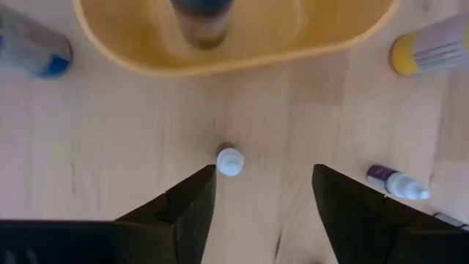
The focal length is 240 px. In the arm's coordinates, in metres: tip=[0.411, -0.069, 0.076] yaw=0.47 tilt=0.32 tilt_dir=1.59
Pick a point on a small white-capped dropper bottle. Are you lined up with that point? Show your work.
Small white-capped dropper bottle: at (229, 161)
Where the gripper would land: (244, 161)
Offset right in the image ~ -0.009 m
Offset up in the image ~ 0.000 m
Image right, in the arm's axes = (cos(yaw), sin(yaw)) = (cos(0.47), sin(0.47)) = (0.892, 0.453)
Image up, in the arm's axes = (-sin(yaw), cos(yaw)) = (-0.453, 0.892)
Move = offset right * image right + offset up * image up = -0.009 * (0.892, 0.453) + 0.000 * (-0.453, 0.892) = (-0.008, -0.004) m
Goal = tip + move = (0.411, -0.069) + (-0.008, -0.004) = (0.403, -0.073) m
Distance to move = sqrt((-0.008)**2 + (-0.004)**2) = 0.009 m
Lined up (within 0.02 m)? 0.009 < 0.02, so yes
